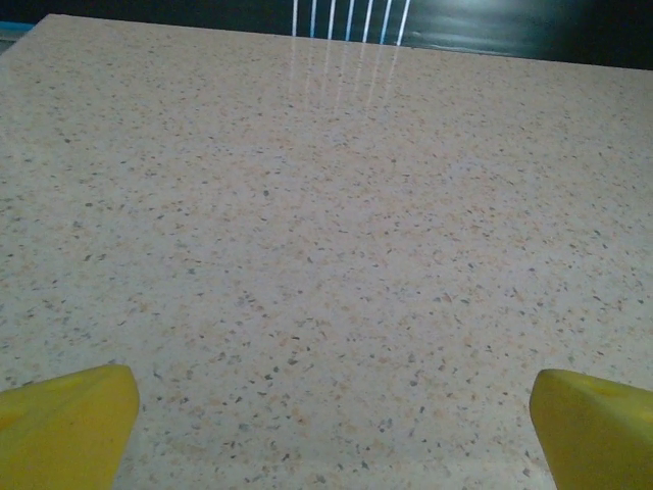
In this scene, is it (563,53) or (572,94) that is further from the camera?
(563,53)

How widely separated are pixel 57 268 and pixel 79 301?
24 millimetres

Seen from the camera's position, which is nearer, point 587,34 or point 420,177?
point 420,177

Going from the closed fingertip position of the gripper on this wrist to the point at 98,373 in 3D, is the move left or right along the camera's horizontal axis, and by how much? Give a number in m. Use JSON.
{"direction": "left", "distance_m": 0.050}

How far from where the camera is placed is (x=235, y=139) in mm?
277

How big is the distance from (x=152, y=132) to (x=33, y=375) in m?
0.173

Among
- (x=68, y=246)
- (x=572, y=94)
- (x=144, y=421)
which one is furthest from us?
(x=572, y=94)

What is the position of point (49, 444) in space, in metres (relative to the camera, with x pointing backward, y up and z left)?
(-0.068, -0.034, 0.048)

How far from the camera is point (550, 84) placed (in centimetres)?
39.8

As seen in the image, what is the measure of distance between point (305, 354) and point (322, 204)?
98mm

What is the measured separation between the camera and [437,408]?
16.5 cm

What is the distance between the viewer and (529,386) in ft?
0.578

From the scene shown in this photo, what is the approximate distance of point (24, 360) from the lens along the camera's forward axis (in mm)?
160

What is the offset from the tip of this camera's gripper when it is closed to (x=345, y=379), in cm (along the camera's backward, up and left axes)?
(-7.7, -2.3, -0.7)

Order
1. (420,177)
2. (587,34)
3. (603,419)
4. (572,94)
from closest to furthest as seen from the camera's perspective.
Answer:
(603,419), (420,177), (572,94), (587,34)

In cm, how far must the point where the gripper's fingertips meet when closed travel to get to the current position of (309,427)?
7.3

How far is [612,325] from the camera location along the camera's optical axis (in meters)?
0.204

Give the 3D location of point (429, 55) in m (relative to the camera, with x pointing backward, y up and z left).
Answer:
(-0.412, 0.197, -0.107)

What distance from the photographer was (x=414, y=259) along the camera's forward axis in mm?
220

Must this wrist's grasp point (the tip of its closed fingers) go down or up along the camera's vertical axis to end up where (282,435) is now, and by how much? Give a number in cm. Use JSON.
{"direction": "down", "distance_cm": 3.9}

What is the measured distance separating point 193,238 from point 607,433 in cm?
19.1

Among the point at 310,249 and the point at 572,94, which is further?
the point at 572,94

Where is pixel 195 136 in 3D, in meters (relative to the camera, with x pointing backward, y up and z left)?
(-0.274, 0.075, 0.091)

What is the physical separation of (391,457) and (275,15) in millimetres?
402

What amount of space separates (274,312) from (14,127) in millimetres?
224

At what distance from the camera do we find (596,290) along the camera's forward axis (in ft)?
0.717

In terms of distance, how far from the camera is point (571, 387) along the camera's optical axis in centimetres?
7.8
